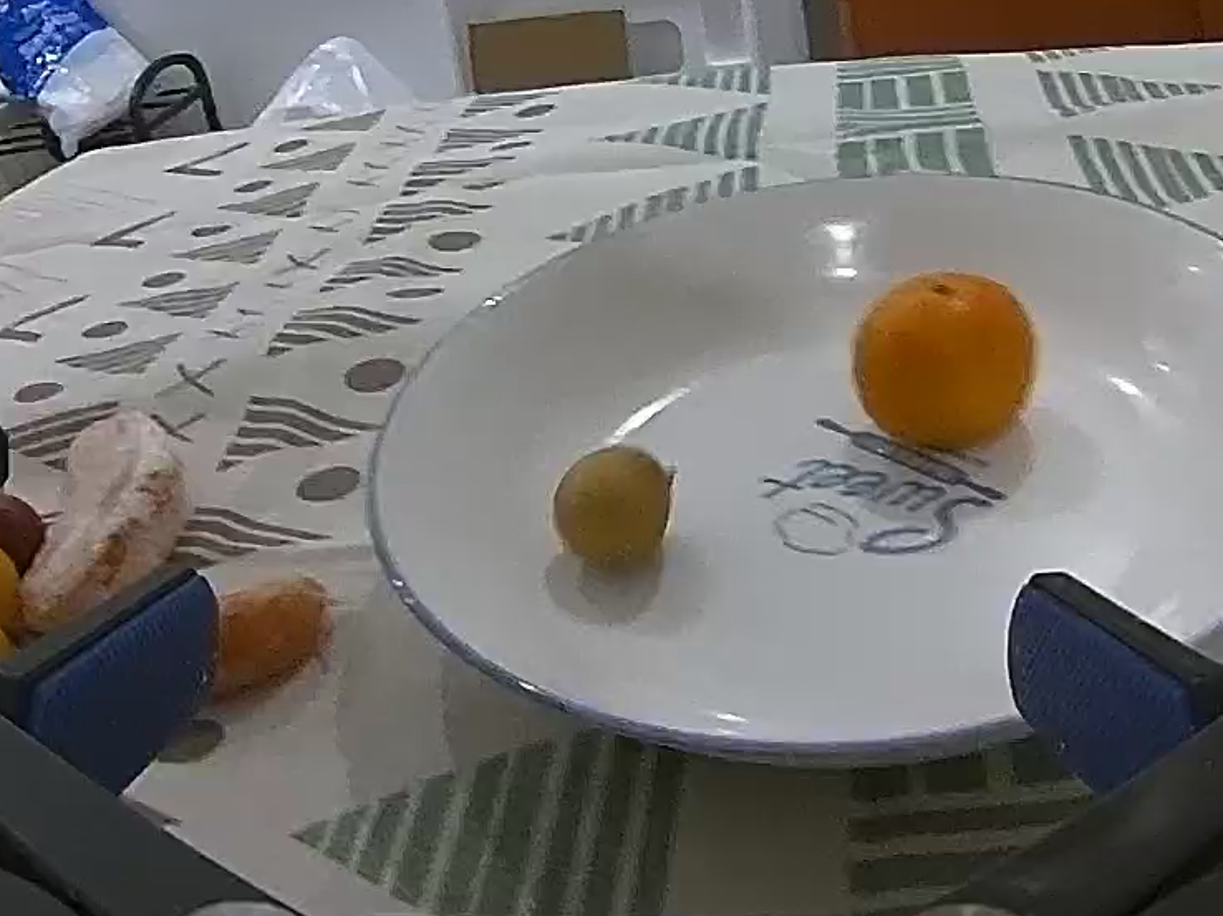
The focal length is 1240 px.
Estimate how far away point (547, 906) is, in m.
0.192
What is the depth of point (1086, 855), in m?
0.063
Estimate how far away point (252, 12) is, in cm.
195.4
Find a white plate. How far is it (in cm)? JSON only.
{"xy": [834, 582], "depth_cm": 25.0}
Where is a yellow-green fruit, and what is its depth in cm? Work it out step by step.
Pixel: (613, 501)
Endpoints: (611, 448), (611, 568)
Span in the image = 568 − 448 = 120 px
Real span ≈ 2.6 cm
Distance from the camera = focal length × real span ÷ span in the image = 1240 × 2.6 ÷ 120 = 26.9 cm
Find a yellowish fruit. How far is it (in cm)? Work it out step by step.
Pixel: (945, 350)
Endpoints: (852, 362), (1036, 362)
Span in the image = 1036 − 852 = 184 px
Real span ≈ 4.4 cm
Distance from the camera = focal length × real span ÷ span in the image = 1240 × 4.4 ÷ 184 = 29.7 cm
